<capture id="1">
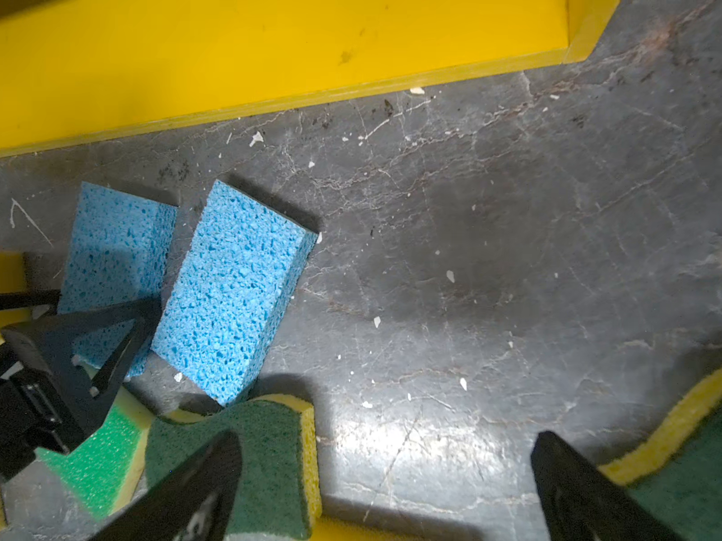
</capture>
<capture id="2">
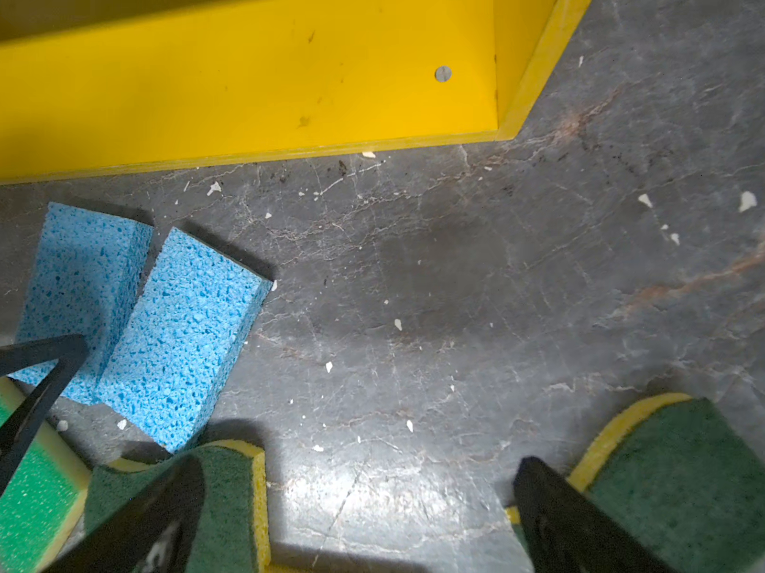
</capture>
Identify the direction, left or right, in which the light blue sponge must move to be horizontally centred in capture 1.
Right
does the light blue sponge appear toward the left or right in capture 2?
Left
